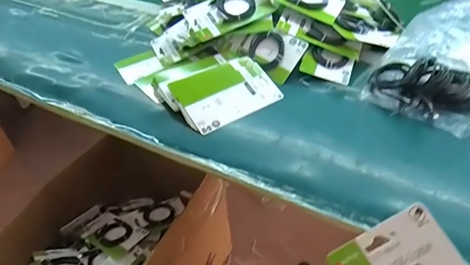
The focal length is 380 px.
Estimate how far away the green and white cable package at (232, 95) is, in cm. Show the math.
Edge pixels: (181, 113), (267, 73)
Physical size ≈ 18.3 cm
Size in pixels = √((267 - 181)² + (113 - 73)²) = 95 px
Depth = focal length · physical size / size in pixels = 380 · 18.3 / 95 = 73.2 cm
